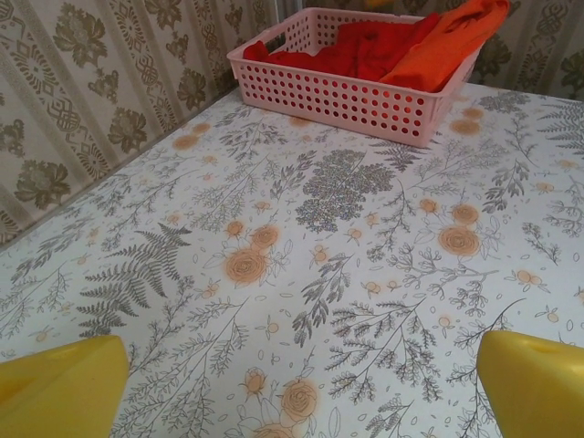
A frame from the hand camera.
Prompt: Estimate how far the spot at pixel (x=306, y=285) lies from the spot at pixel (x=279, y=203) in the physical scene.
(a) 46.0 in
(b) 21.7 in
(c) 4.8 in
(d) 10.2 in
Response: c

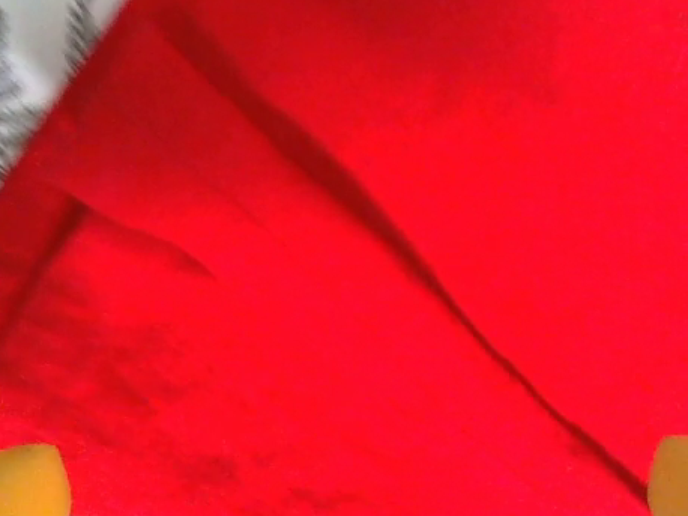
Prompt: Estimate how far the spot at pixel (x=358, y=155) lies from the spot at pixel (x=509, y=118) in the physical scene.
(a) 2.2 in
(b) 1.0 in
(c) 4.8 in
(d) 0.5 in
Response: a

